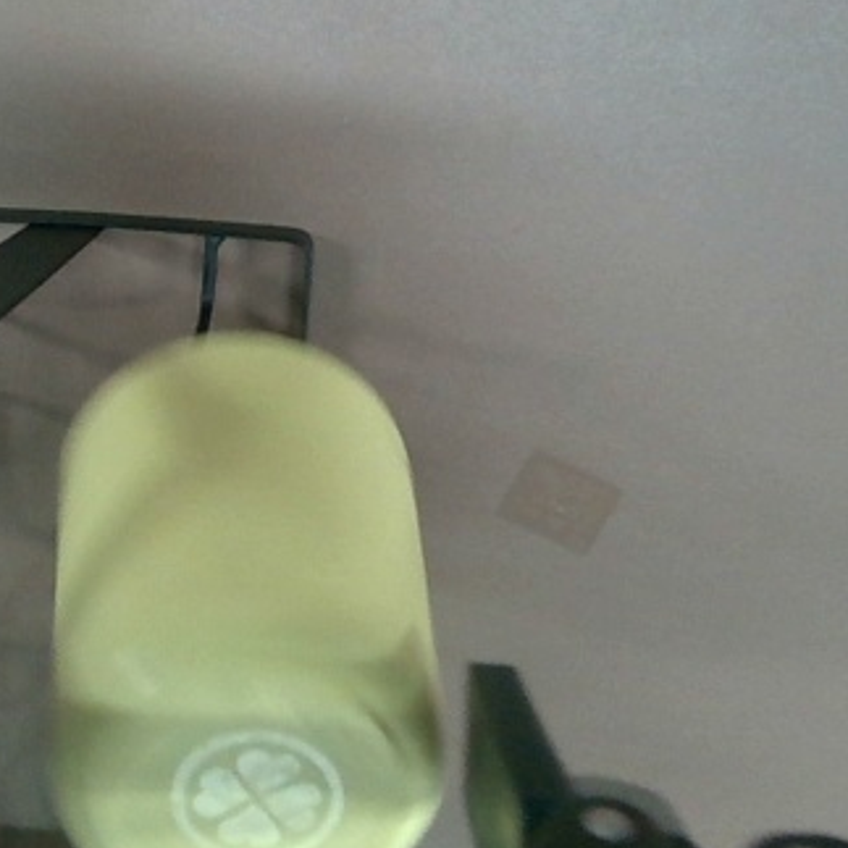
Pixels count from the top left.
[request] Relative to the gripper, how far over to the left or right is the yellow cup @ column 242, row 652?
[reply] Something like 0.4 centimeters to the right.
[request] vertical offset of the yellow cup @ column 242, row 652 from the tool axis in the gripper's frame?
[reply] Moving 1.5 centimeters up aligns it.
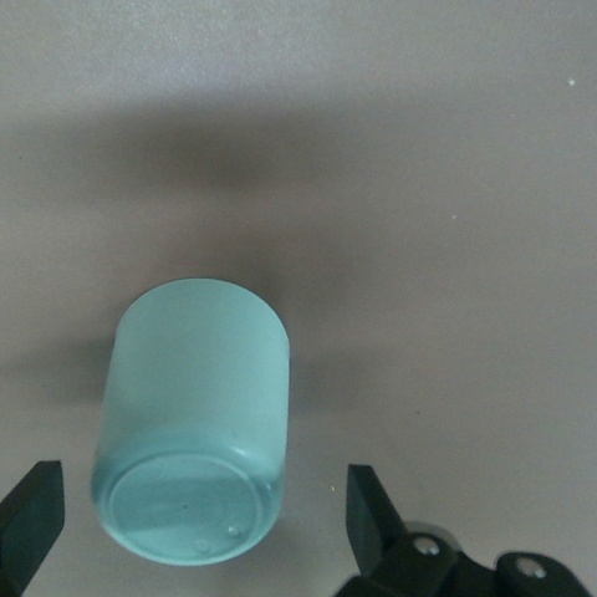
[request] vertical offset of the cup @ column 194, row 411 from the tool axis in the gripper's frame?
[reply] Moving 3.3 centimeters up aligns it.
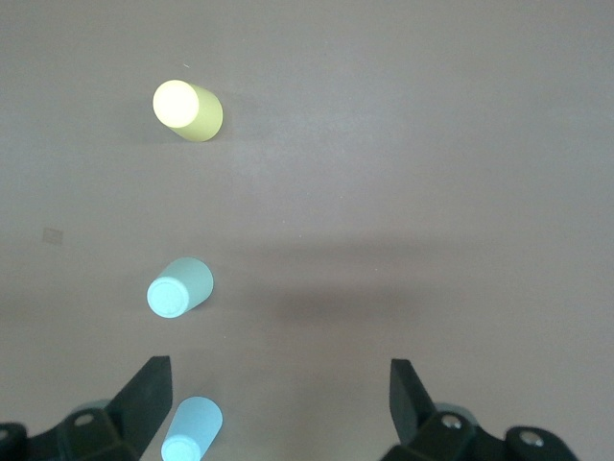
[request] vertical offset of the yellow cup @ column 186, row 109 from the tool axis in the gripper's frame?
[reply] Moving 17.4 centimeters up aligns it.
